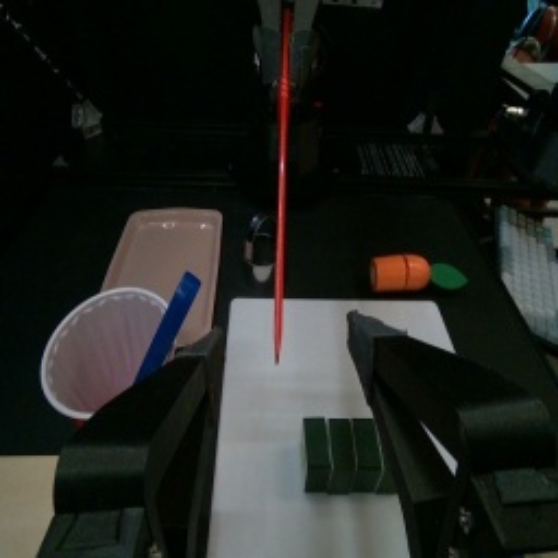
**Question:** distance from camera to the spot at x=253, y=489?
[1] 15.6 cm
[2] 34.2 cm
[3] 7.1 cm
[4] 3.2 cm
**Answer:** [2]

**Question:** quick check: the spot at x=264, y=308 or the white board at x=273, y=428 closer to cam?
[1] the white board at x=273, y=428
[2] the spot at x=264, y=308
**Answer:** [1]

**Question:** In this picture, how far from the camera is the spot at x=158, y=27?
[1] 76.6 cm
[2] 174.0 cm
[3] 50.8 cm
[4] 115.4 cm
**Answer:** [1]

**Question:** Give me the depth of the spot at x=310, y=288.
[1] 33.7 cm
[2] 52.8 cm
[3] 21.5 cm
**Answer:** [2]

